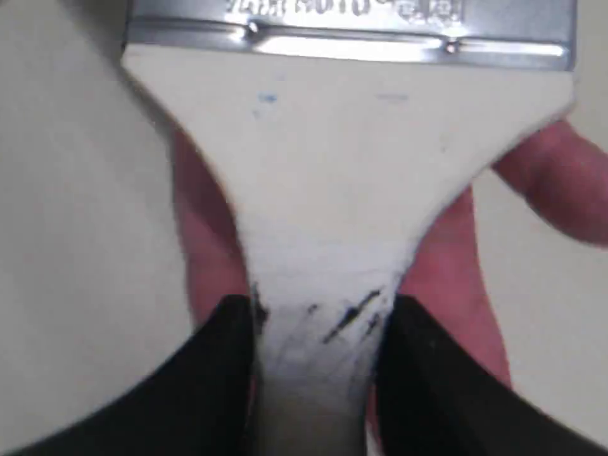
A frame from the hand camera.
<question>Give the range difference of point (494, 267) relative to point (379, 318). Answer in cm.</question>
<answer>22.3 centimetres.</answer>
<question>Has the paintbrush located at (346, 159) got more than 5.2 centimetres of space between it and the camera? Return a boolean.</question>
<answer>True</answer>
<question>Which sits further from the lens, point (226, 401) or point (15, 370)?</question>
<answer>Point (15, 370).</answer>
